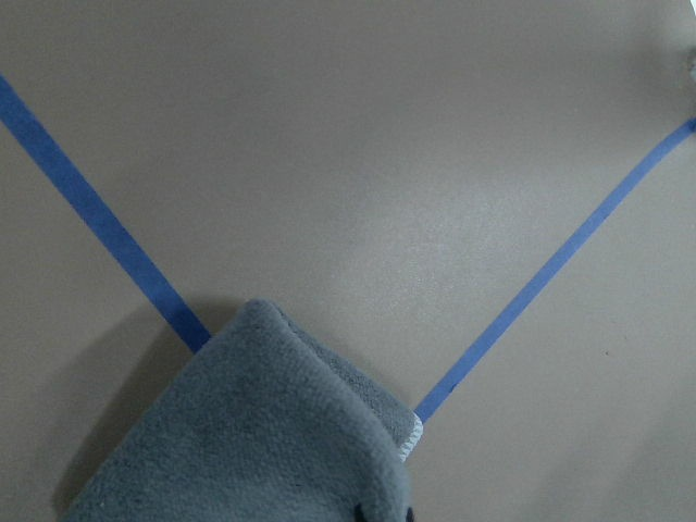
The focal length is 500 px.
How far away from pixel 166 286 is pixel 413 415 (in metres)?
0.133

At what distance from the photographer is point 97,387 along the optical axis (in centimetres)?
19.6

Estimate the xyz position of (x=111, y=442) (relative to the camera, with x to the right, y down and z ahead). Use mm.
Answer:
(-93, 70, 198)

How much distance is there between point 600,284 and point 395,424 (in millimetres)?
173

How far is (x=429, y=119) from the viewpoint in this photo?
0.266m

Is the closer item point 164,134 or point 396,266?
point 164,134

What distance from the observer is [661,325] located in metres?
0.348

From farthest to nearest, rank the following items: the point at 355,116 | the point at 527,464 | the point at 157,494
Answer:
1. the point at 527,464
2. the point at 355,116
3. the point at 157,494

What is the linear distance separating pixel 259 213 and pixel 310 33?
0.293 feet

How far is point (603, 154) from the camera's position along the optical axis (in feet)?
1.060

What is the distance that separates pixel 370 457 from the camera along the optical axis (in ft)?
0.586

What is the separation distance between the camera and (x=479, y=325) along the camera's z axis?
0.914ft

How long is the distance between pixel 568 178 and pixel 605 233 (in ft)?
0.153

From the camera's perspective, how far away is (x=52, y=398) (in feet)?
0.621

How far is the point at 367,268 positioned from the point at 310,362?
0.065m

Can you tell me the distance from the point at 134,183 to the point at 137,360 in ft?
0.234

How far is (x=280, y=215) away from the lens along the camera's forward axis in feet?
0.753

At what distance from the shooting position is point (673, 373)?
0.354m

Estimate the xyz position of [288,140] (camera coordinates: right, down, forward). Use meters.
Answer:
(-0.027, -0.056, 0.232)

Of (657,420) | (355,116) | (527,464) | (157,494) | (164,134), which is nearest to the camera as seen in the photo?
(157,494)

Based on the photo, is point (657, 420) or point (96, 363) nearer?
point (96, 363)

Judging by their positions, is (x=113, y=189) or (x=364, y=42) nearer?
(x=113, y=189)

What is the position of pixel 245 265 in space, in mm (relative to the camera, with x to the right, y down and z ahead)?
(-45, 1, 222)
